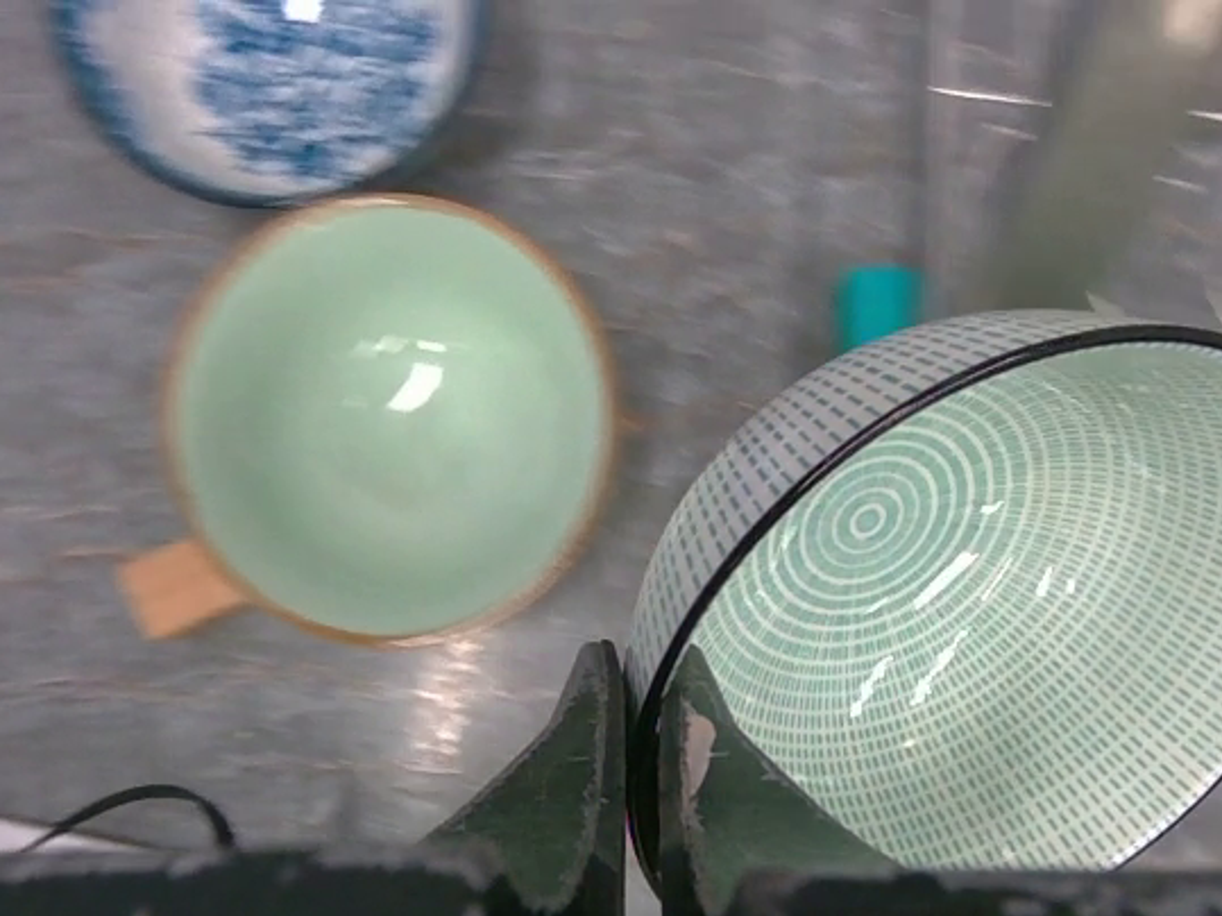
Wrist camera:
For my lab report, what is the width of the pale green bowl located at 386,402? I need it in centimeters. Number only.
11.6

What is the depth value of the wooden block located at 180,590? I need it in centimeters. Number only.
29.1

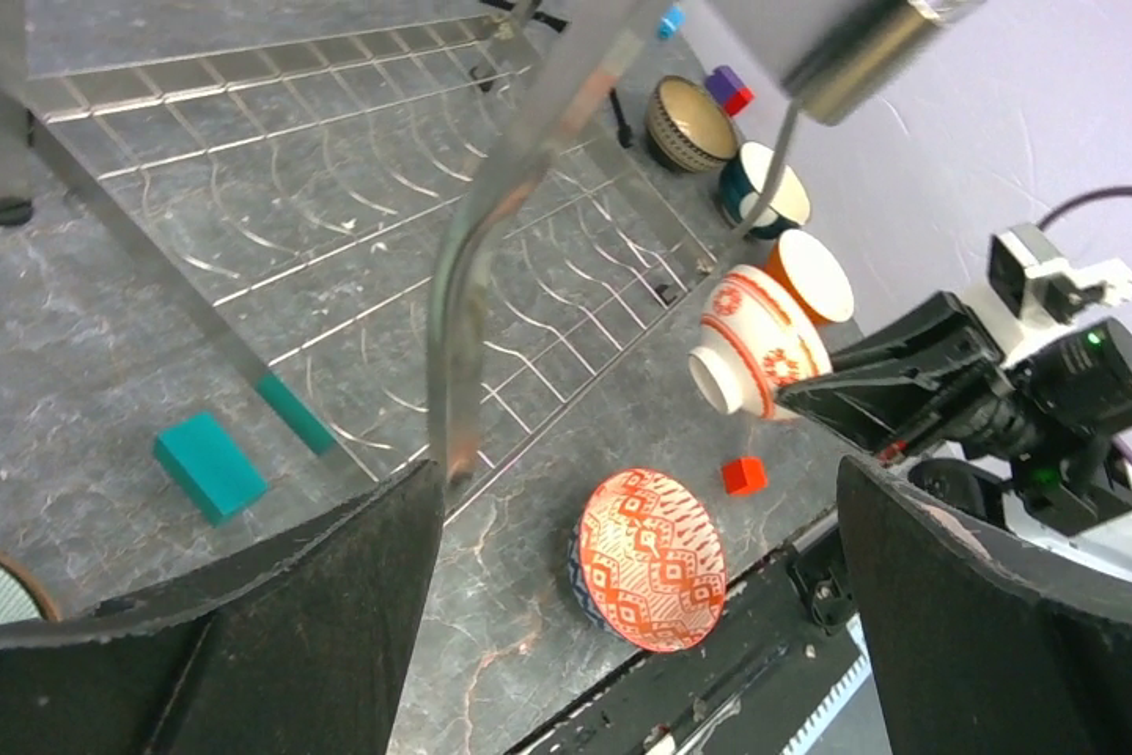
What is the depth value of the dish rack located at 271,164? I need it in centimeters. Number only.
45.2

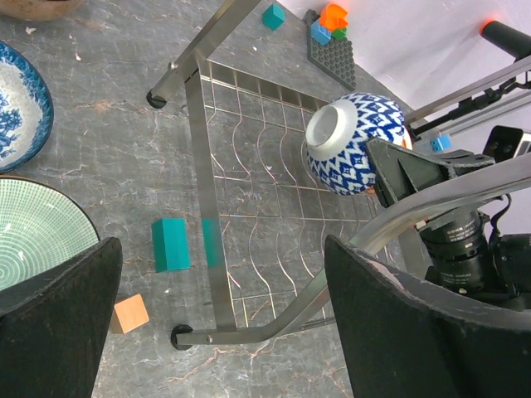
What is the depth value of the tan block located at 131,317? I need it in centimeters. Number only.
29.9

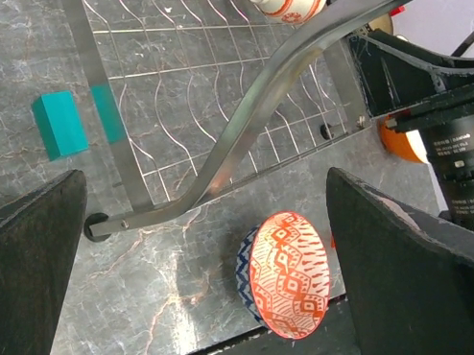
What is the depth value of the dish rack located at 177,40? I need it in centimeters. Number only.
46.4

